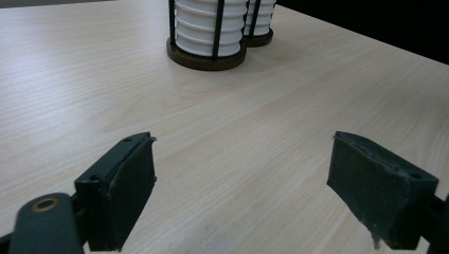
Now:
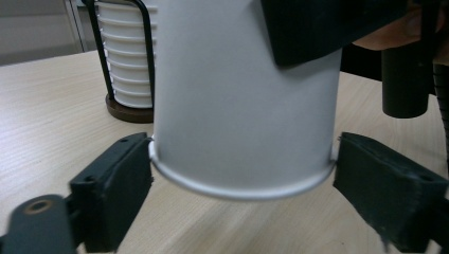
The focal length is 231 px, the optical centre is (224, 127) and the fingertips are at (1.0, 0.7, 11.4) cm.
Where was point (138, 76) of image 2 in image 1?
[203, 23]
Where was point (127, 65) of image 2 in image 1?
[195, 9]
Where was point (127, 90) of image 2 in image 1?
[190, 36]
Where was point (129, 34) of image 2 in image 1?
out of view
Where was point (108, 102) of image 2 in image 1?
[169, 46]
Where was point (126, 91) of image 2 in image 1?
[189, 37]
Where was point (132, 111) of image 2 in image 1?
[193, 57]
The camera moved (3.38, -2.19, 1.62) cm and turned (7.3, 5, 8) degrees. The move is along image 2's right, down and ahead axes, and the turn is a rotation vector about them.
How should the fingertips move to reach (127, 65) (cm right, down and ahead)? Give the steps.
In image 1: (195, 9)
Lens distortion: small
With the camera's turn undone = (195, 9) rotated by (-7.3, -5, -8) degrees = (163, 49)
Shift in x = 163 - 127 = 36 px
Pixels from centre = 163 - 224 = -61 px
Depth = (focal length * move right - pixels from centre * move ahead) / shift = (231 * 3.38 - (-61) * 1.62) / 36 = (780.78 - (-98.82)) / 36 = 879.6 / 36 = 24.4 cm
Right of the camera = (x - centre x) * depth / focal length = (127 - 224) * 24.4 / 231 = -10.2 cm
Down from the camera = (y - centre y) * depth / focal length = (65 - 127) * 24.4 / 231 = -6.5 cm
Offset = (right, down, depth) - fingertips = (-10.2, -6.5, 24.4) - (1.0, 0.7, 11.4) = (-11.2, -7.2, 13.0) cm
Would closing now pinch that exact spot? no
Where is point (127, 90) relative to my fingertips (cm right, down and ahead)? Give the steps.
In image 1: (190, 36)
Lens distortion: small
With the camera's turn undone = (190, 36) rotated by (-7.3, -5, -8) degrees = (161, 74)
Shift in x = 161 - 127 = 34 px
Pixels from centre = 161 - 224 = -63 px
Depth = (focal length * move right - pixels from centre * move ahead) / shift = (231 * 3.38 - (-63) * 1.62) / 34 = (780.78 - (-102.06)) / 34 = 882.84 / 34 = 26.0 cm
Right of the camera = (x - centre x) * depth / focal length = (127 - 224) * 26.0 / 231 = -10.9 cm
Down from the camera = (y - centre y) * depth / focal length = (90 - 127) * 26.0 / 231 = -4.2 cm
Offset = (right, down, depth) - fingertips = (-10.9, -4.2, 26.0) - (1.0, 0.7, 11.4) = (-11.9, -4.9, 14.6) cm
Would closing now pinch that exact spot? no
